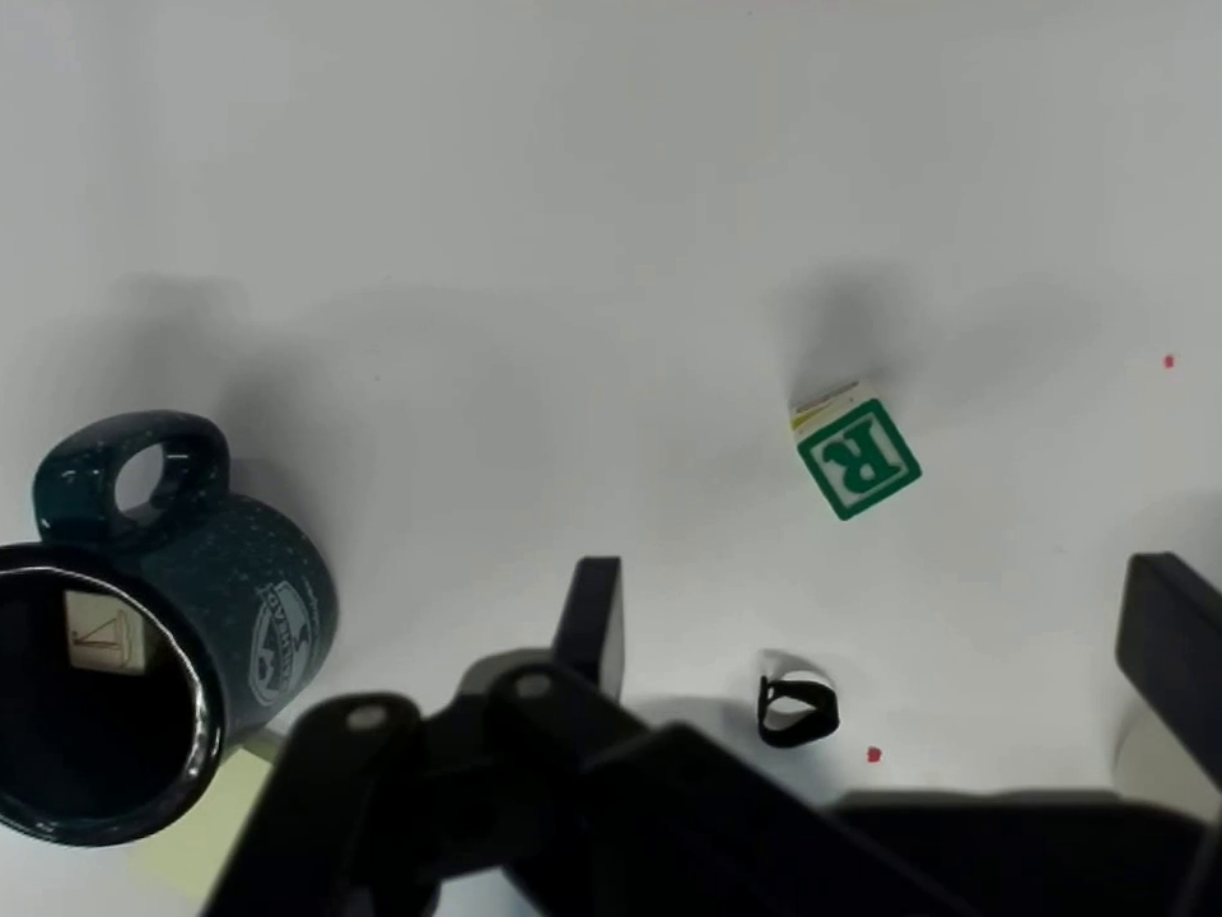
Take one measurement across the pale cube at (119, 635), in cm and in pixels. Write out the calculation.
Actual span ≈ 3.1 cm
Opposite edges: (66, 628), (150, 640)
Span in the image = √((150 - 66)² + (640 - 628)²) = 85 px
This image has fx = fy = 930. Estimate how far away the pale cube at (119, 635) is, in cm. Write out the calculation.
Distance = focal length × actual span / span in the image = 930 × 3.1 / 85 = 33.9 cm
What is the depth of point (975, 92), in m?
0.320
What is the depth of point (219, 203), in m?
0.350
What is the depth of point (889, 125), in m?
0.324
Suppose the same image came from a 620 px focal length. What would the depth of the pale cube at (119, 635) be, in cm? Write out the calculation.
Distance = focal length × actual span / span in the image = 620 × 3.1 / 85 = 22.6 cm
